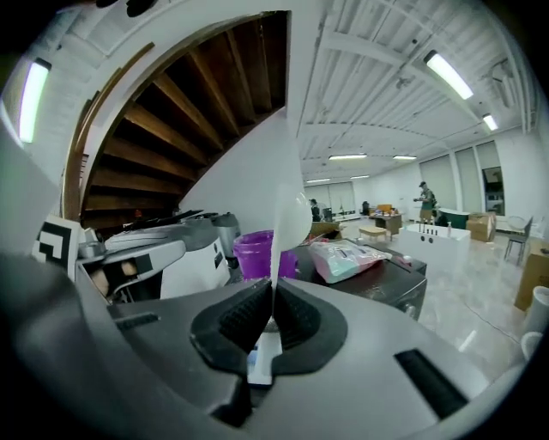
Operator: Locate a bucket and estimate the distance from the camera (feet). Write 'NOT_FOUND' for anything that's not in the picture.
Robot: x=256, y=254, 0.9 ft
